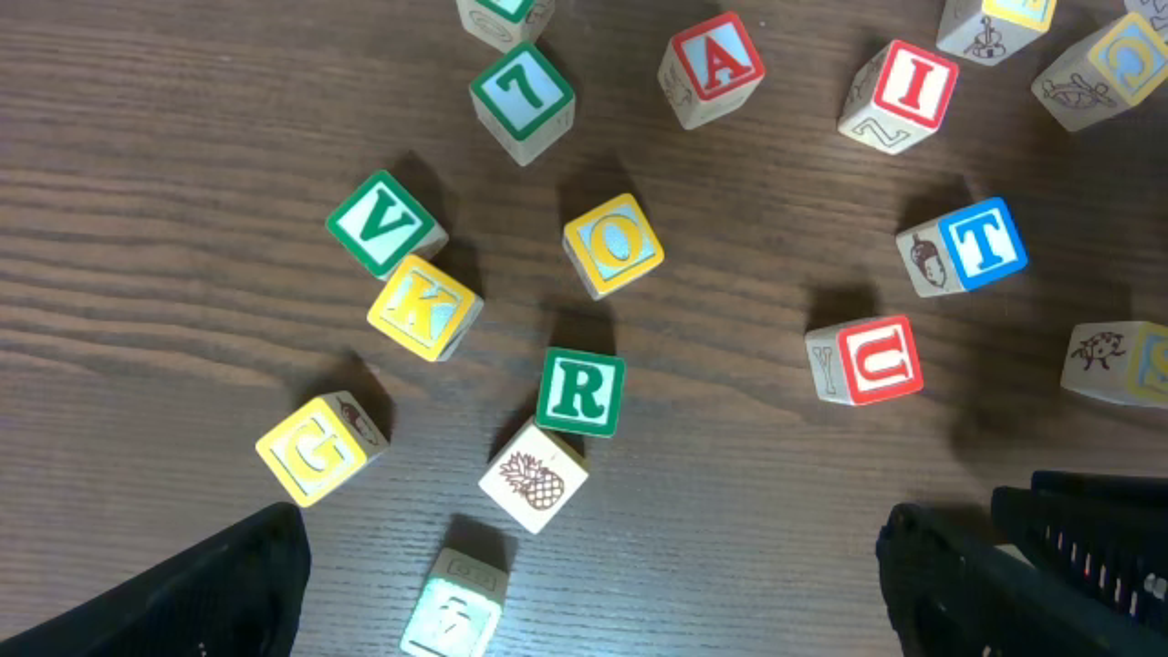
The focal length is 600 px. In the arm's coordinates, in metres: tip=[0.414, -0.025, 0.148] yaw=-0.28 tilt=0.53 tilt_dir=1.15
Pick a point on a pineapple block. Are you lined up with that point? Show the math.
Pineapple block: pixel (537, 473)
Where the gripper would land: (558, 443)
Error right in the picture: about -0.008 m
Error up in the picture: about -0.011 m
Picture right, in the arm's axes = (cos(yaw), sin(yaw)) = (cos(-0.28), sin(-0.28)) = (0.961, -0.276)
Picture up, in the arm's axes = (-sin(yaw), cos(yaw)) = (0.276, 0.961)
Move = error right * picture right + error up * picture up = -0.008 * (0.961, -0.276) + (-0.011) * (0.276, 0.961) = (-0.011, -0.008) m
Target = tip + move = (0.414, -0.025) + (-0.011, -0.008) = (0.403, -0.033) m
Length of the move = sqrt((-0.011)^2 + (-0.008)^2) = 0.014 m
Lined up (within 0.02 m)? 0.014 < 0.02, so yes
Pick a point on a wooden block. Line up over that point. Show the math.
Wooden block: pixel (318, 448)
Where the gripper would land: (558, 443)
Error right in the picture: about -0.088 m
Error up in the picture: about -0.002 m
Picture right, in the arm's axes = (cos(yaw), sin(yaw)) = (cos(-0.28), sin(-0.28)) = (0.961, -0.276)
Picture up, in the arm's axes = (-sin(yaw), cos(yaw)) = (0.276, 0.961)
Move = error right * picture right + error up * picture up = -0.088 * (0.961, -0.276) + (-0.002) * (0.276, 0.961) = (-0.085, 0.022) m
Target = tip + move = (0.414, -0.025) + (-0.085, 0.022) = (0.329, -0.003) m
Length of the move = sqrt((-0.085)^2 + 0.022^2) = 0.088 m
Lined up already (within 0.02 m)? 0.088 >= 0.02, so no
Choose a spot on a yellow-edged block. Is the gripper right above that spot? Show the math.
Yellow-edged block: pixel (427, 307)
Where the gripper would land: (558, 443)
Error right in the picture: about -0.049 m
Error up in the picture: about 0.050 m
Picture right, in the arm's axes = (cos(yaw), sin(yaw)) = (cos(-0.28), sin(-0.28)) = (0.961, -0.276)
Picture up, in the arm's axes = (-sin(yaw), cos(yaw)) = (0.276, 0.961)
Move = error right * picture right + error up * picture up = -0.049 * (0.961, -0.276) + 0.050 * (0.276, 0.961) = (-0.033, 0.062) m
Target = tip + move = (0.414, -0.025) + (-0.033, 0.062) = (0.381, 0.037) m
Length of the move = sqrt((-0.033)^2 + 0.062^2) = 0.070 m
Lined up (within 0.02 m)? 0.070 >= 0.02, so no
